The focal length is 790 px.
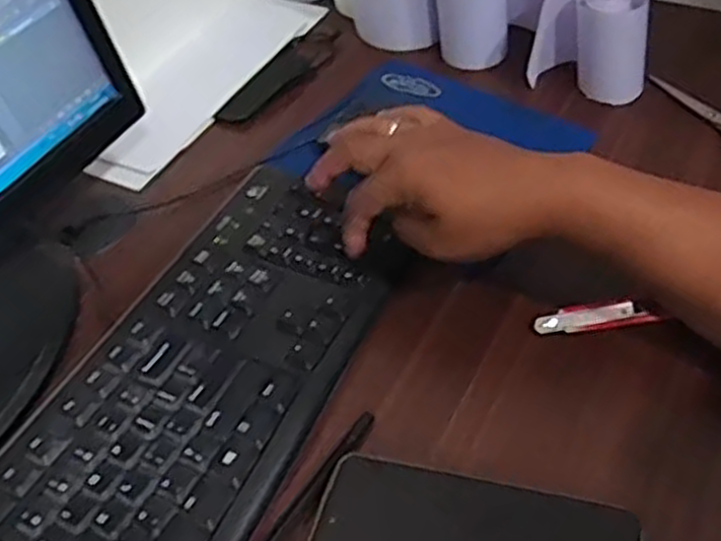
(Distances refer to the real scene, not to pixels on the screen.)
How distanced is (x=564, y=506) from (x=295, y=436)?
0.154 m

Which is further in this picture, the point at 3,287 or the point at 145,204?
the point at 145,204

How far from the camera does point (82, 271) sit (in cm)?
59.1

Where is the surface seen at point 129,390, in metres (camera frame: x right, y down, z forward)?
(-0.133, 0.069, 0.498)

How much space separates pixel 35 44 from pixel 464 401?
0.338 metres

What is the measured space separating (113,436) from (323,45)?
423mm

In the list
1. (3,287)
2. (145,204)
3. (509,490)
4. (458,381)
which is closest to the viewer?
(509,490)

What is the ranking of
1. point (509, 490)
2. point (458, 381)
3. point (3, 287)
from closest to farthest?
point (509, 490) → point (458, 381) → point (3, 287)

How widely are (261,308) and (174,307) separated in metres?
0.057

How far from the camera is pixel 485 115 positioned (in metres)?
0.655

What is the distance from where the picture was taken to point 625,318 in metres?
0.484

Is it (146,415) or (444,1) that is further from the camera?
(444,1)

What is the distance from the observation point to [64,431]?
0.486 metres

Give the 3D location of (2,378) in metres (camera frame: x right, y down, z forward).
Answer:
(-0.223, 0.066, 0.548)

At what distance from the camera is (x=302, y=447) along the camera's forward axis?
0.465 metres

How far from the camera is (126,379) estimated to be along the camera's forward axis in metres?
0.503

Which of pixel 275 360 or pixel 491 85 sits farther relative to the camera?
pixel 491 85

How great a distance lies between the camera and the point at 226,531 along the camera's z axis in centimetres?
43.8

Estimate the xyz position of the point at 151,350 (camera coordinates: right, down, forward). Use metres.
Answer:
(-0.125, 0.047, 0.515)

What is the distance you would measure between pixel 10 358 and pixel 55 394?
59 millimetres

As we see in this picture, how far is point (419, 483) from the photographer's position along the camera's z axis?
16.80 inches

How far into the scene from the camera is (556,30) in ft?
2.167

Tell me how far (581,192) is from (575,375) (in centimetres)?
11.3
